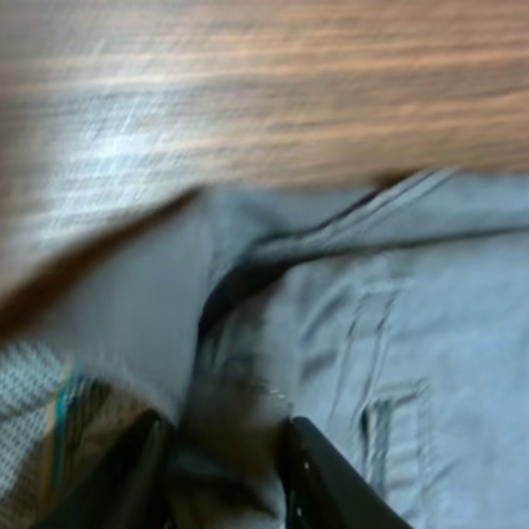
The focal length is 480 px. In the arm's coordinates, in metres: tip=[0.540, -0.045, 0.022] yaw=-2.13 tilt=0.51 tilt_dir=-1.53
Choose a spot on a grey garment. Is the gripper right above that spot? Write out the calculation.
Grey garment: at (450, 313)
Where the gripper would land: (211, 420)
Offset right in the picture ≈ 0.080 m
Offset up in the picture ≈ 0.011 m
Picture right, in the arm's axes = (cos(yaw), sin(yaw)) = (cos(-2.13), sin(-2.13)) = (-0.531, -0.848)
Picture up, in the arm's axes = (-sin(yaw), cos(yaw)) = (0.848, -0.531)
Move = offset right * picture right + offset up * picture up = 0.080 * (-0.531, -0.848) + 0.011 * (0.848, -0.531) = (-0.033, -0.074) m
New position = tip + move = (0.540, -0.045) + (-0.033, -0.074) = (0.507, -0.119) m
Distance to move = sqrt((-0.033)^2 + (-0.074)^2) = 0.081 m
Lined up (within 0.02 m)? 0.081 >= 0.02, so no
